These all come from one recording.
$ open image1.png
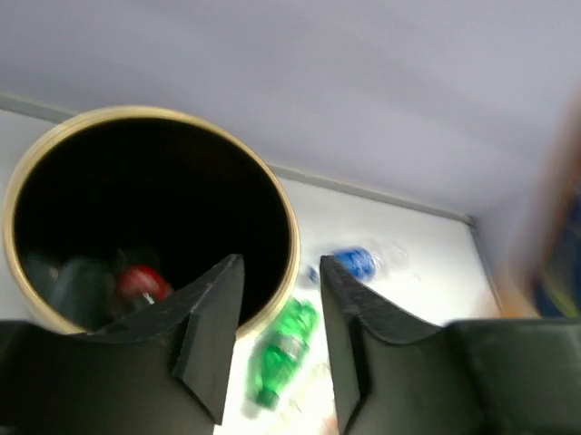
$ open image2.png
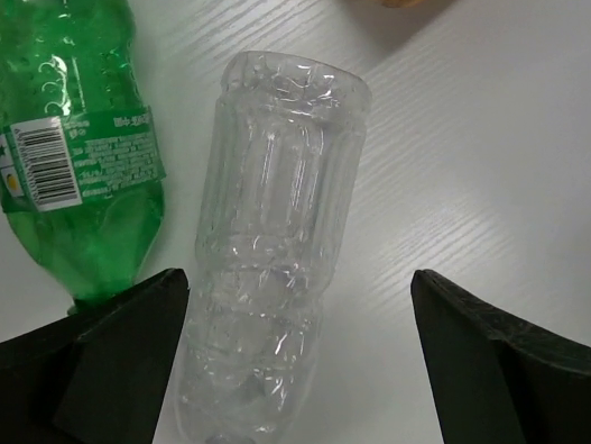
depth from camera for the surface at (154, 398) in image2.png about 12 cm
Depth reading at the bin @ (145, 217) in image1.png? about 42 cm
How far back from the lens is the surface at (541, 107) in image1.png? about 66 cm
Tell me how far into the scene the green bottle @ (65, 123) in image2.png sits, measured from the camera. about 15 cm
